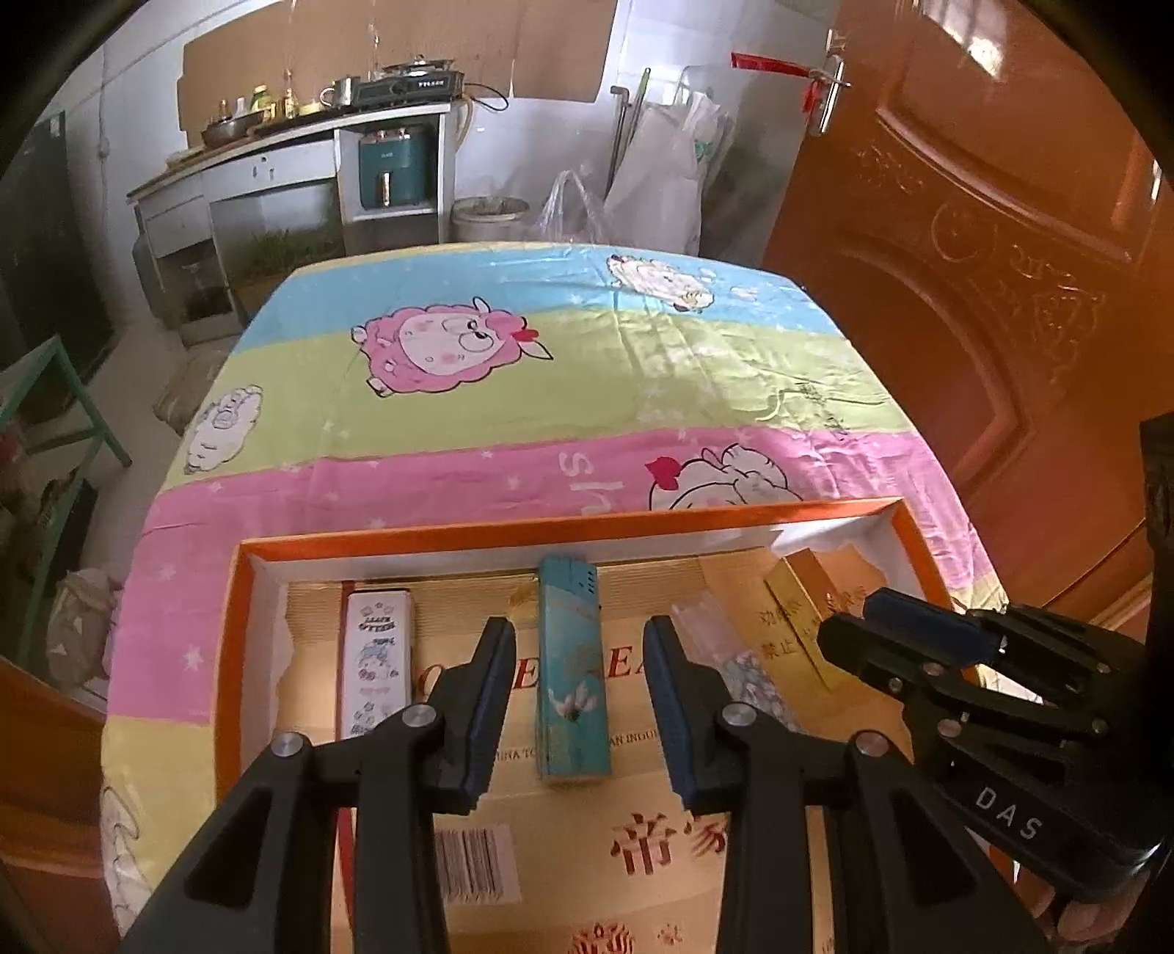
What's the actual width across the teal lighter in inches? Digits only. 0.8
